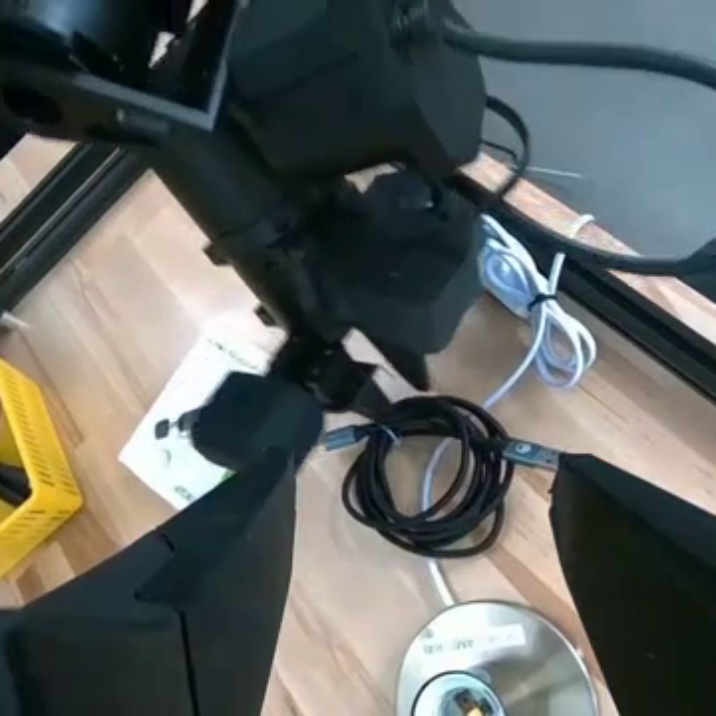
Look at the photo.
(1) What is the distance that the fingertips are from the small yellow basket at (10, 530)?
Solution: The gap is 16.1 inches.
